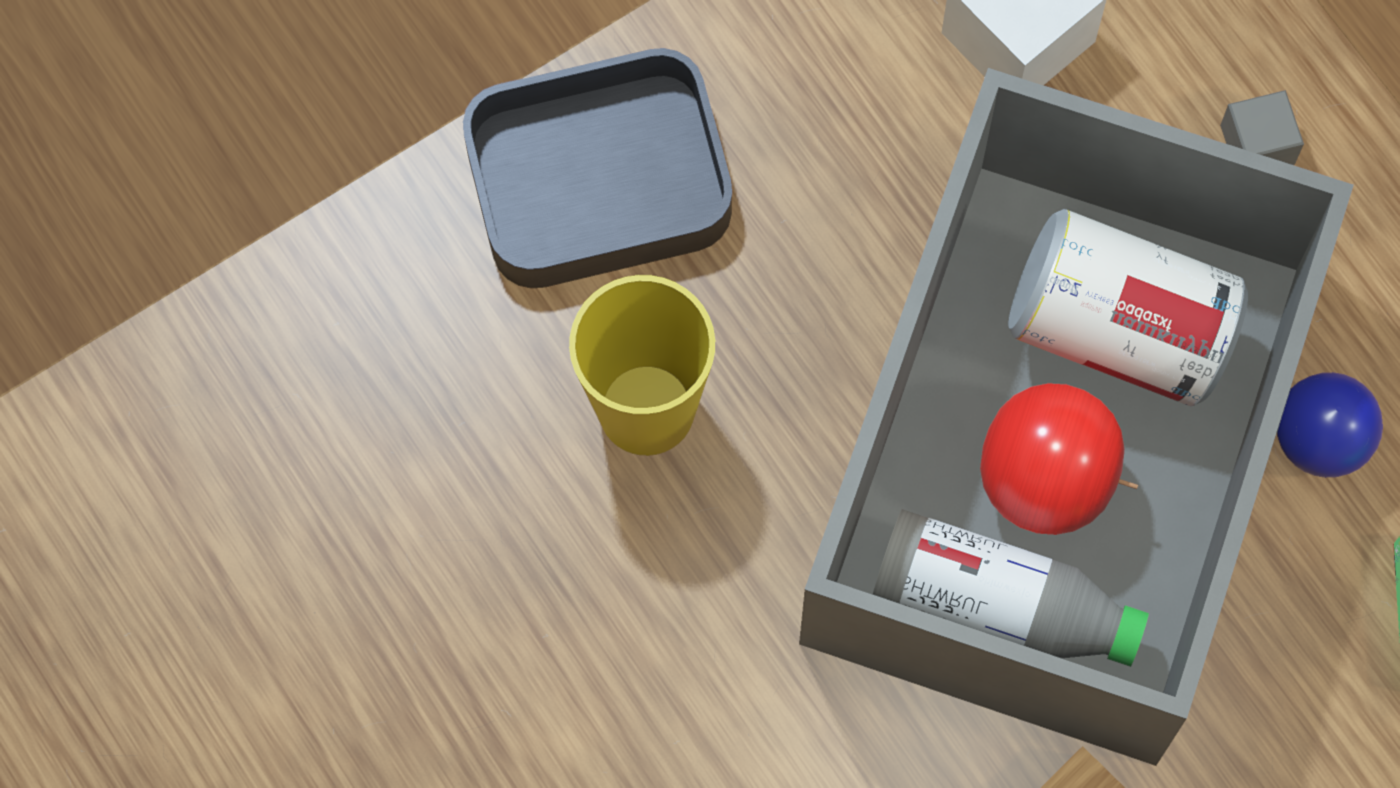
distance camera to the block @ x=1264, y=127 = 1.83 m
camera depth of the bottle @ x=1004, y=592 = 1.73 m
the bottle @ x=1004, y=592 → the can @ x=1128, y=308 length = 0.16 m
range to point x=1189, y=229 = 1.84 m
the can @ x=1128, y=308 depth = 1.74 m
lens-to-point x=1071, y=142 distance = 1.78 m
range to the ball @ x=1330, y=425 = 1.76 m
